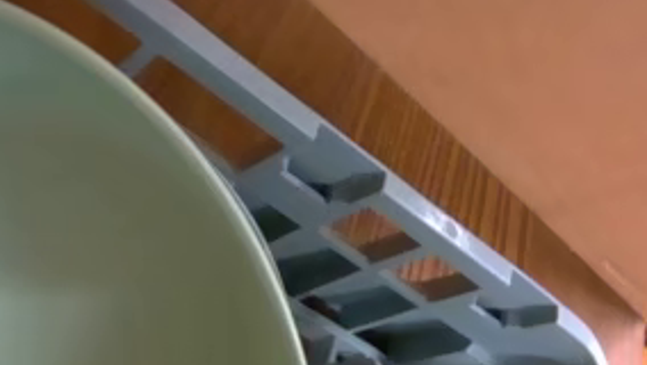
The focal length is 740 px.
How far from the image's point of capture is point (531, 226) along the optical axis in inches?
19.46

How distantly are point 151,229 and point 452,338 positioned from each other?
0.660 feet

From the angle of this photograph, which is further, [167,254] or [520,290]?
[520,290]

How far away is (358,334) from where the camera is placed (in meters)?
0.314

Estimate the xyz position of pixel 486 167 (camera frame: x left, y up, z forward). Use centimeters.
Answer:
(-10.4, 0.9, 47.6)

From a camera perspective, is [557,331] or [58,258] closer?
[58,258]

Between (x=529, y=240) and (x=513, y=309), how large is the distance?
0.710 feet

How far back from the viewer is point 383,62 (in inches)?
16.81

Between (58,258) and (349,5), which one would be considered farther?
(349,5)

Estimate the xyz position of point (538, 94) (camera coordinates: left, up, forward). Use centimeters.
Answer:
(-12.0, 4.9, 41.4)

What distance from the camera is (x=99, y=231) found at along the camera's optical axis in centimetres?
12.8

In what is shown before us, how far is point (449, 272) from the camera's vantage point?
0.275 meters

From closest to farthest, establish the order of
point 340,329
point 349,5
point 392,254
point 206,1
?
point 392,254 < point 340,329 < point 206,1 < point 349,5

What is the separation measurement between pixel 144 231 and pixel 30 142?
0.078 feet

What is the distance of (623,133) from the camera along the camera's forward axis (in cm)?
42.0

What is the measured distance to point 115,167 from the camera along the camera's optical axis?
0.121 m

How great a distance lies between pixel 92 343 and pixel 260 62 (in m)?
0.249

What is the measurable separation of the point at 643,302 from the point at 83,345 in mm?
504

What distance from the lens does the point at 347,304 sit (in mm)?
307

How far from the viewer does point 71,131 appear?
11.9cm

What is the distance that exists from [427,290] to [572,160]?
8.30 inches

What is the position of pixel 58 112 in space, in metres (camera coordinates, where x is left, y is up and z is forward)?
(0.042, 0.011, 0.117)

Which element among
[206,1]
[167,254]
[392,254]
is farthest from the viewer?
[206,1]
